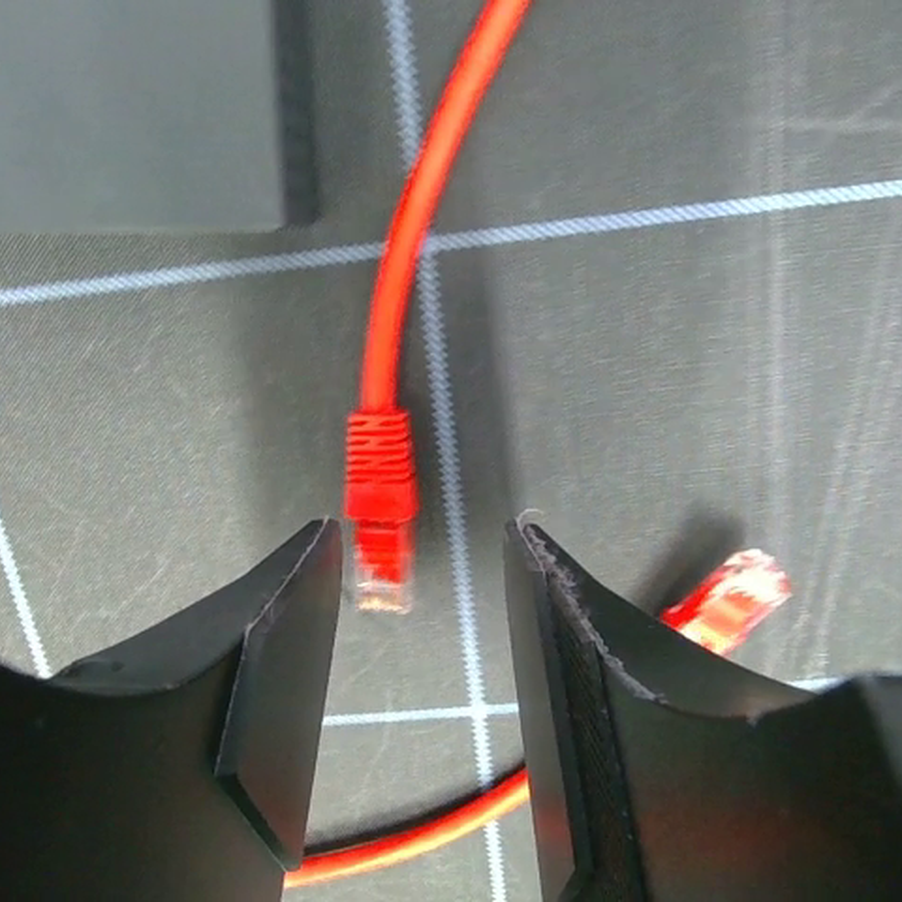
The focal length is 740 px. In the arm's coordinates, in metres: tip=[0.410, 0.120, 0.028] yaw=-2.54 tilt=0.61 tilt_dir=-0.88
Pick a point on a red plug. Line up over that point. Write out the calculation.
Red plug: pixel (382, 489)
Spot straight below the gripper: (422, 521)
Error right in the picture ~ -0.008 m
Error up in the picture ~ 0.010 m
Picture right, in the arm's axes = (cos(yaw), sin(yaw)) = (cos(-2.54), sin(-2.54)) = (-0.824, -0.566)
Picture up, in the arm's axes = (-sin(yaw), cos(yaw)) = (0.566, -0.824)
Move = error right * picture right + error up * picture up = -0.008 * (-0.824, -0.566) + 0.010 * (0.566, -0.824) = (0.012, -0.004) m
Goal = tip + move = (0.410, 0.120) + (0.012, -0.004) = (0.422, 0.116) m
Length of the move = sqrt(0.012**2 + (-0.004)**2) = 0.013 m
Already lined up (within 0.02 m)? 0.013 < 0.02, so yes
